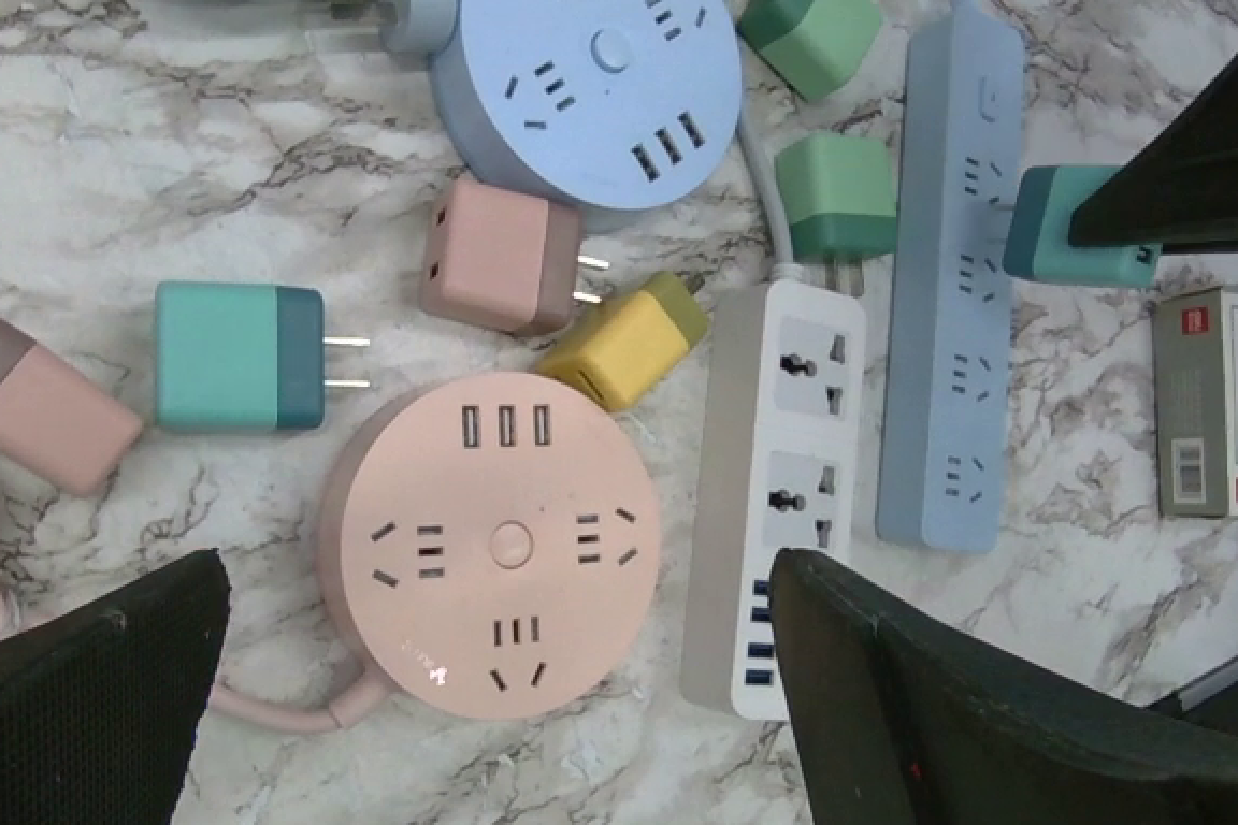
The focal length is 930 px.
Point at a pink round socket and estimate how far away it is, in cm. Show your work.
Position in the image: (486, 508)
Opposite edges: (488, 374), (488, 718)
Size in the image = 718 - 374 = 344 px
Actual size: about 10.5 cm
Distance = focal length * actual size / size in the image = 930 * 10.5 / 344 = 28.4 cm
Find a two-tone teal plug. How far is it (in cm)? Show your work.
Position in the image: (241, 334)
Opposite edges: (262, 286), (262, 430)
Size in the image = 430 - 286 = 144 px
Actual size: about 4.0 cm
Distance = focal length * actual size / size in the image = 930 * 4.0 / 144 = 25.8 cm
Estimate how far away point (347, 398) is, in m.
0.297
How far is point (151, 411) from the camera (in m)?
0.271
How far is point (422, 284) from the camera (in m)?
0.304
